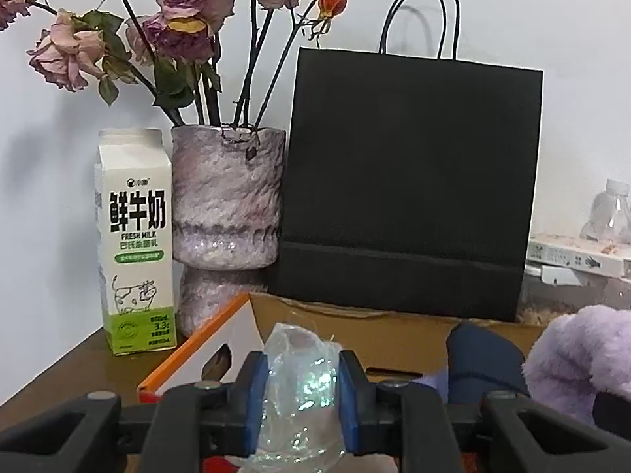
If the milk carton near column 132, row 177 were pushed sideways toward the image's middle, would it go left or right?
right
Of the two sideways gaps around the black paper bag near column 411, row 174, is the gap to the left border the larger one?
yes
